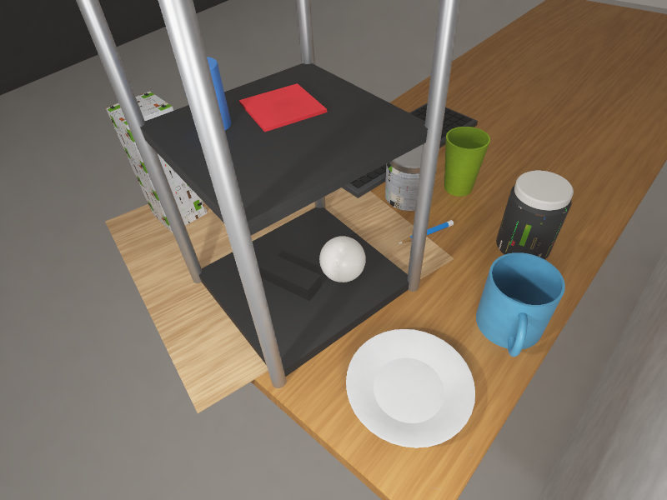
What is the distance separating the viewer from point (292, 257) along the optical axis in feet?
2.281

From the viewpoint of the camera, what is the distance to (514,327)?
0.554 m

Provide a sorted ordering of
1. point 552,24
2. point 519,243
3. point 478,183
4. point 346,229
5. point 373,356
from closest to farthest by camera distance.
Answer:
point 373,356 < point 519,243 < point 346,229 < point 478,183 < point 552,24

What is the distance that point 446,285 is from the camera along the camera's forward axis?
0.666m

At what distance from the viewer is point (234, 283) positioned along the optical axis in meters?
0.663

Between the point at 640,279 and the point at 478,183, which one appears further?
the point at 640,279

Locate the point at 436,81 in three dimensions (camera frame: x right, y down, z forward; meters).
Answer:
(0.100, -0.164, 0.431)

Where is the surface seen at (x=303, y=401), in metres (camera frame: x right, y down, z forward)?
(-0.037, 0.187, 0.549)

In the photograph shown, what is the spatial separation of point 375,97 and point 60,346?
1616 millimetres

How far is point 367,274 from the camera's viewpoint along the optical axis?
66.5 cm

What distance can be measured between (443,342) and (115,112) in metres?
0.565

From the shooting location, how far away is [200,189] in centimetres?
41.4

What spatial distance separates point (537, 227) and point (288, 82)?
1.301ft

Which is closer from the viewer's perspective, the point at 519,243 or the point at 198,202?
the point at 519,243

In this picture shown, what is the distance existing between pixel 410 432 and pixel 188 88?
1.386 ft

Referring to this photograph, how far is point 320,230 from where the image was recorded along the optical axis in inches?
28.99

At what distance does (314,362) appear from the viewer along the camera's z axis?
0.586m
